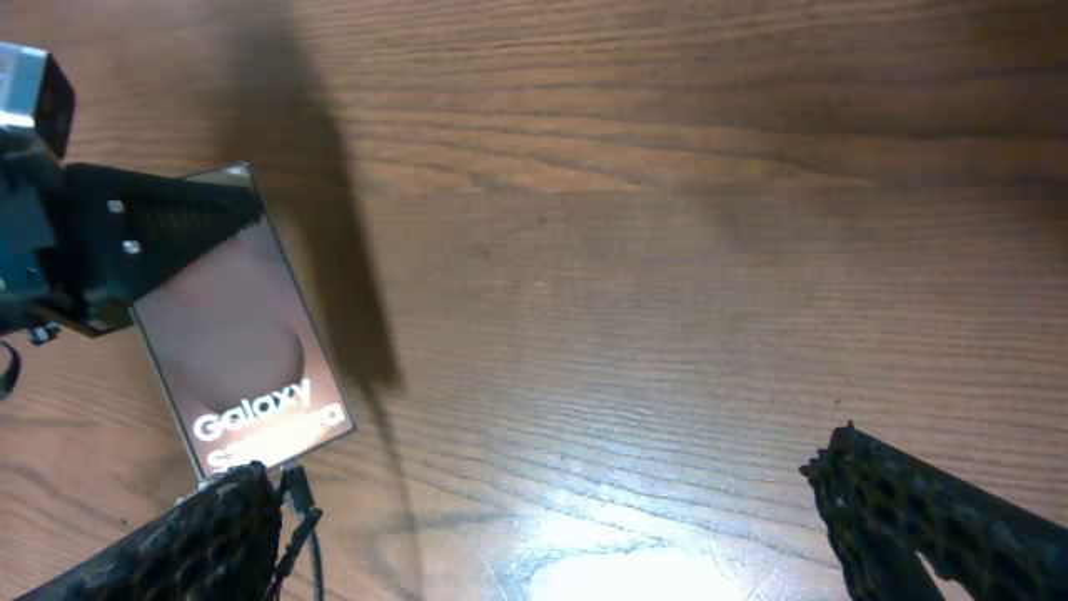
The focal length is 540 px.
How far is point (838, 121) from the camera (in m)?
0.26
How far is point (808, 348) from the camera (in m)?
0.25
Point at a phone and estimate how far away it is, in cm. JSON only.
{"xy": [254, 391], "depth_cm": 27.9}
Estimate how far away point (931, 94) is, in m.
0.24
